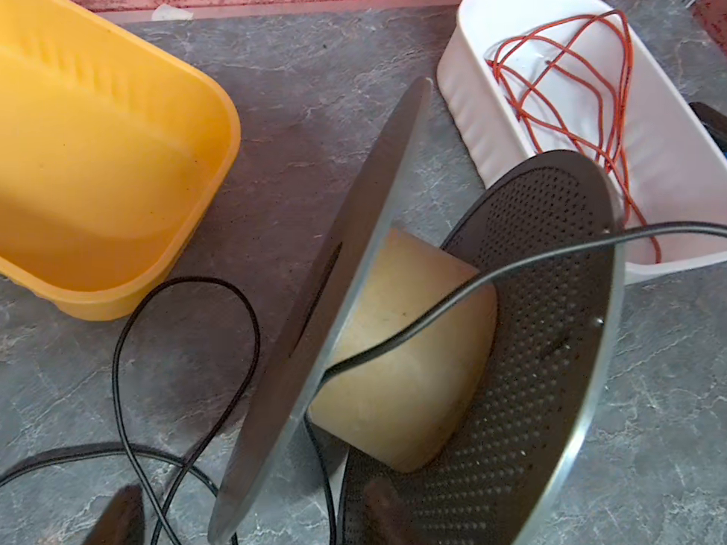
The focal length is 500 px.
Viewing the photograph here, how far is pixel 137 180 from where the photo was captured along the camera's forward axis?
32.3cm

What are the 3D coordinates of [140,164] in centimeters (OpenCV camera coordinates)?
(-15.8, -7.1, 32.8)

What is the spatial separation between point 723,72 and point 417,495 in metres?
0.603

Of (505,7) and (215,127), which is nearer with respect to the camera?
(215,127)

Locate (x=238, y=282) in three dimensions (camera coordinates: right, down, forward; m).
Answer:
(-0.084, 0.006, 0.327)

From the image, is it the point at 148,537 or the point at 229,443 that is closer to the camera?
the point at 148,537

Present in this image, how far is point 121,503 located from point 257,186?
0.973 feet

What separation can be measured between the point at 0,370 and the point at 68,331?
41 millimetres

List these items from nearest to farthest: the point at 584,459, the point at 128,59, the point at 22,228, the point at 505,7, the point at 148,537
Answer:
the point at 148,537 < the point at 22,228 < the point at 128,59 < the point at 584,459 < the point at 505,7

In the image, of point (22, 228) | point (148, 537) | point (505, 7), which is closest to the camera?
point (148, 537)

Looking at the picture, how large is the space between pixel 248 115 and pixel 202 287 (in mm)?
142

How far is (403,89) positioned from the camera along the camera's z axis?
0.450m

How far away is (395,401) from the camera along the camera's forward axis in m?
0.201

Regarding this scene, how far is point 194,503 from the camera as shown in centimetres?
27.1

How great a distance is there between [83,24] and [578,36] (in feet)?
1.392

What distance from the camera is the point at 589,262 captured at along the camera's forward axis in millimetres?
184

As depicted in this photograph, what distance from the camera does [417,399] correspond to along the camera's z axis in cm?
20.1

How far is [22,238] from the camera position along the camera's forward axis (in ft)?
0.917

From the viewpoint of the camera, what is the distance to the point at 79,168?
1.018 ft

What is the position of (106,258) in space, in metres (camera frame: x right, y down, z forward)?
(-0.163, -0.008, 0.294)

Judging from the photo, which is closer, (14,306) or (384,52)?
(14,306)

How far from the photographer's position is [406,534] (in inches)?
3.38

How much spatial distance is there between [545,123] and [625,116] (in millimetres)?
67
